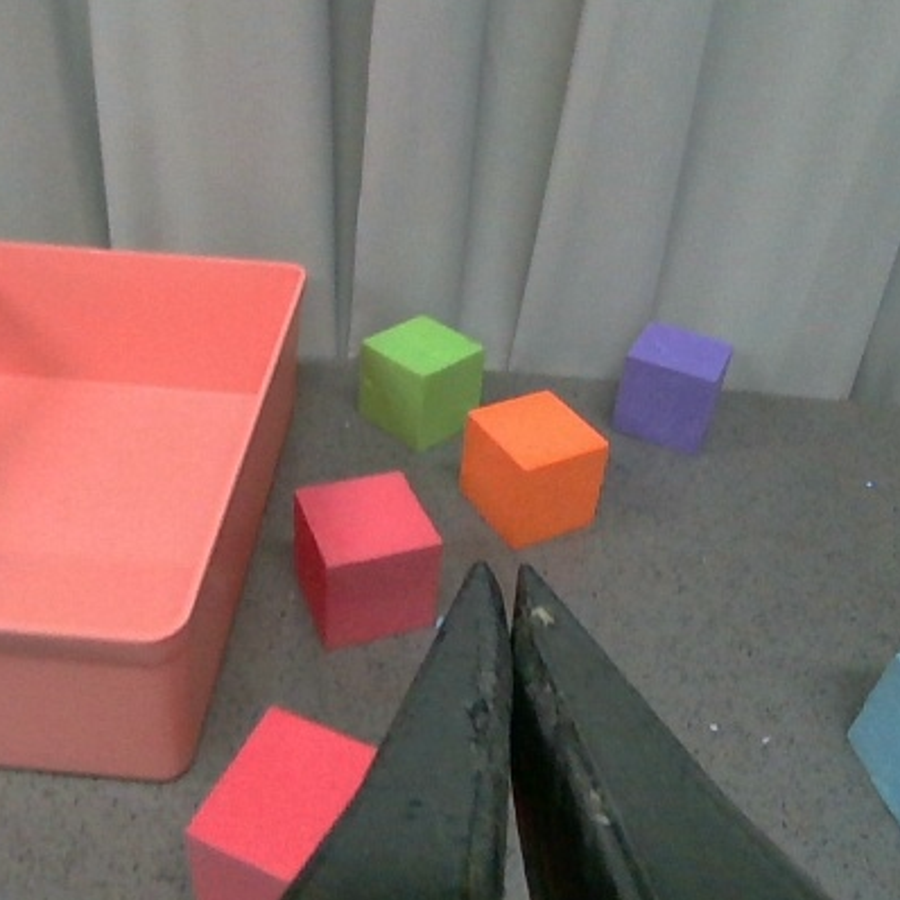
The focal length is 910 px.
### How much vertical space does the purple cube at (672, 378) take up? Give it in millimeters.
~65 millimetres

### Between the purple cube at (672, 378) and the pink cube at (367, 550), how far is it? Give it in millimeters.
~275 millimetres

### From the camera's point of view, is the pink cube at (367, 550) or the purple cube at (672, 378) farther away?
the purple cube

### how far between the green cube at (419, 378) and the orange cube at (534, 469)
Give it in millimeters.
~115 millimetres

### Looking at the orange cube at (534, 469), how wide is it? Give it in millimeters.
~94 millimetres

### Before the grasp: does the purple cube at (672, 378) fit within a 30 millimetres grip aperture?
no

